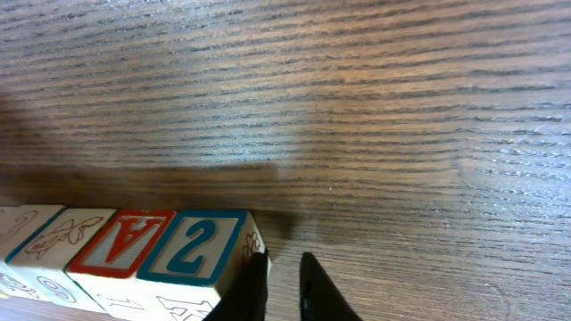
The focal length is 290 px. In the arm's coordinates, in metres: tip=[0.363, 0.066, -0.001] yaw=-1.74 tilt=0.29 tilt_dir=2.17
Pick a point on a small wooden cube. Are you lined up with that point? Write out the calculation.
Small wooden cube: at (40, 261)
Where the gripper would land: (288, 240)
Gap right in the image ≈ -0.083 m
Gap up in the image ≈ -0.005 m
Image right, in the arm's axes = (cos(yaw), sin(yaw)) = (cos(-1.74), sin(-1.74)) = (-0.168, -0.986)
Image up, in the arm's axes = (-sin(yaw), cos(yaw)) = (0.986, -0.168)
Move = gap right × image right + gap up × image up = -0.083 × (-0.168, -0.986) + (-0.005) × (0.986, -0.168) = (0.009, 0.083) m
New position = tip + move = (0.363, 0.066) + (0.009, 0.083) = (0.372, 0.149) m
Length of the move = √(0.009² + 0.083²) = 0.083 m
Lined up (within 0.02 m)? 0.083 ≥ 0.02, so no
